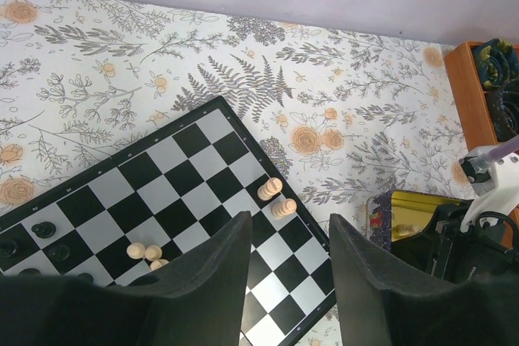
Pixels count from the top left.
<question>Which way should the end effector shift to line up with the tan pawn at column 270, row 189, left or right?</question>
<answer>Left, I think.</answer>
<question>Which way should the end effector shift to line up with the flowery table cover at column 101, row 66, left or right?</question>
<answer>Left, I think.</answer>
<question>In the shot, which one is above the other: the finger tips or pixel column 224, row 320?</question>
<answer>In the shot, the finger tips are above pixel column 224, row 320.</answer>
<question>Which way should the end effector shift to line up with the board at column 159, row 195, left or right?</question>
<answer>Left, I think.</answer>
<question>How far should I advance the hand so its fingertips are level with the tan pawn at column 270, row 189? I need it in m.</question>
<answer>Roughly 0.122 metres ahead of the tips.</answer>
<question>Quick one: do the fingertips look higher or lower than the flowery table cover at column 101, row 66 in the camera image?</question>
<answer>The fingertips are lower in the camera image.</answer>
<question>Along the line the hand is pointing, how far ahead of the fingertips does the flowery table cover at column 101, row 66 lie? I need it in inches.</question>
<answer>Around 9.9 inches forward.</answer>
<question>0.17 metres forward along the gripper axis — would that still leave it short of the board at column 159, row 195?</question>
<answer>nope</answer>
